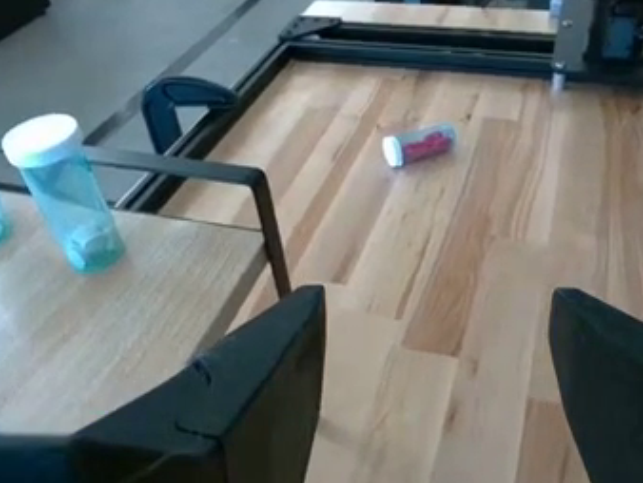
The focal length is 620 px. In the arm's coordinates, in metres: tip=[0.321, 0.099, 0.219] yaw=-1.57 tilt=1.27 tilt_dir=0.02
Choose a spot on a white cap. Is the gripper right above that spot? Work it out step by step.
White cap: at (40, 141)
Spot straight below the gripper: below the image
Offset right in the image ≈ -0.142 m
Offset up in the image ≈ 0.119 m
Image right, in the arm's axes = (cos(yaw), sin(yaw)) = (cos(-1.57), sin(-1.57)) = (0.001, -1.000)
Image up, in the arm's axes = (-sin(yaw), cos(yaw)) = (1.000, 0.001)
Move = offset right · image right + offset up · image up = -0.142 · (0.001, -1.000) + 0.119 · (1.000, 0.001) = (0.119, 0.142) m
Target = tip + move = (0.321, 0.099) + (0.119, 0.142) = (0.440, 0.241) m
Distance to move = √(0.119² + 0.142²) = 0.185 m
Lined up (within 0.02 m)? 0.185 ≥ 0.02, so no
